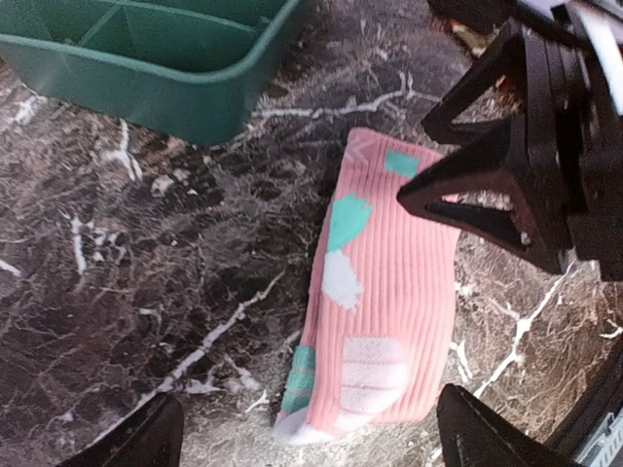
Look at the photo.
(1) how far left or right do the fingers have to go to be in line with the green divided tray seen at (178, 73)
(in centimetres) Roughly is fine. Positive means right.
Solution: -6
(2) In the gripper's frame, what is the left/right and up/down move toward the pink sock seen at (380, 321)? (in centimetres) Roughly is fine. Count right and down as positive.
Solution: [4, 3]
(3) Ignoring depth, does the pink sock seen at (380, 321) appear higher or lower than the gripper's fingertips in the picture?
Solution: higher
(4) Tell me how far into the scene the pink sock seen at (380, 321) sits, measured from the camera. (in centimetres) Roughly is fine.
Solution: 18
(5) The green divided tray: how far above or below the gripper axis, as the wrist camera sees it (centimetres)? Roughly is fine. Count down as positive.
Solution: -10
